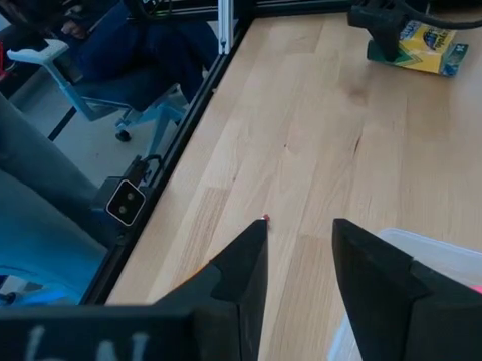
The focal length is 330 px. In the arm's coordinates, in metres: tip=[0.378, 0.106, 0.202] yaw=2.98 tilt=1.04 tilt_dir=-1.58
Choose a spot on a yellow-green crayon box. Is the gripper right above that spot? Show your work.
Yellow-green crayon box: pixel (431, 54)
Where the gripper would land: (349, 352)
Gap right in the picture ≈ 0.144 m
Gap up in the picture ≈ 0.316 m
Picture right, in the arm's axes = (cos(yaw), sin(yaw)) = (cos(2.98), sin(2.98)) = (-0.987, 0.161)
Picture up, in the arm's axes = (-sin(yaw), cos(yaw)) = (-0.161, -0.987)
Move = gap right × picture right + gap up × picture up = 0.144 × (-0.987, 0.161) + 0.316 × (-0.161, -0.987) = (-0.193, -0.289) m
Goal = tip + move = (0.378, 0.106) + (-0.193, -0.289) = (0.185, -0.183) m
Length of the move = √((-0.193)² + (-0.289)²) = 0.348 m
Lined up (within 0.02 m)? 0.348 ≥ 0.02, so no
